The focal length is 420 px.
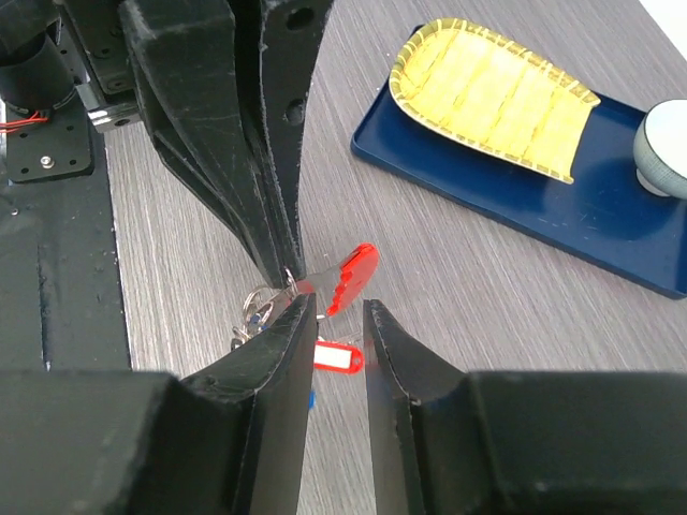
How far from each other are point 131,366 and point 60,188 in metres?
0.181

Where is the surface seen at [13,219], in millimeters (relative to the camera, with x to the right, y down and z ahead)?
(-286, -32, 359)

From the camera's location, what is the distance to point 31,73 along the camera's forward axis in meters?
0.358

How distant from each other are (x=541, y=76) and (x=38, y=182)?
20.31 inches

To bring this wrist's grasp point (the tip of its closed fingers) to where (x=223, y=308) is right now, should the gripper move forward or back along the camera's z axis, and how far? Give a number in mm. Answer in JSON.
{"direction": "forward", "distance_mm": 201}

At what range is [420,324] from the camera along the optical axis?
0.362 meters

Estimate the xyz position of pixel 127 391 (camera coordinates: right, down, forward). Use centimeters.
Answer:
(-1.8, 1.1, 3.4)

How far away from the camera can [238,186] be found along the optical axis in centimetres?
14.2

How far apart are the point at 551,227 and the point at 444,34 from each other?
0.243m

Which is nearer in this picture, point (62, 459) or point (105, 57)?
point (62, 459)

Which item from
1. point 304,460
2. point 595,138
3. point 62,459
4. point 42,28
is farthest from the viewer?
point 595,138

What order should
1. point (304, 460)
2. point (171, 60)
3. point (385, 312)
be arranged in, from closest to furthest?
1. point (171, 60)
2. point (385, 312)
3. point (304, 460)

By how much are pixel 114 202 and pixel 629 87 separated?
0.587 meters

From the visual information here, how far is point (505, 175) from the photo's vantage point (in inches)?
16.94

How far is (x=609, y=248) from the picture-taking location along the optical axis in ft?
1.342

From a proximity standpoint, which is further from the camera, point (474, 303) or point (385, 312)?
point (474, 303)

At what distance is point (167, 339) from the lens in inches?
13.24

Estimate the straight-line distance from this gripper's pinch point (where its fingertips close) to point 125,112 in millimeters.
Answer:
112

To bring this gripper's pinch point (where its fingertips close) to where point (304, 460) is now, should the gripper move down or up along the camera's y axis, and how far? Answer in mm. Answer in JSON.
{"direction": "down", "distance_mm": 134}

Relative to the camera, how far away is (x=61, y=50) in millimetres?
423

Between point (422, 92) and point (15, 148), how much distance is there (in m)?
0.397

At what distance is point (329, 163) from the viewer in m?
0.416

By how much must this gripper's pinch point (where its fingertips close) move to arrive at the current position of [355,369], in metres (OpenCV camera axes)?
(0.011, 0.073, 0.191)

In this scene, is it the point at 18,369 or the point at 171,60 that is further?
the point at 18,369

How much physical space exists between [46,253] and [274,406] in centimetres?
37.1

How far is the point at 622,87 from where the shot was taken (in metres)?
0.501

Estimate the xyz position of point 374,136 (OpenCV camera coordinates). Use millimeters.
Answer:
(30, -124, 432)
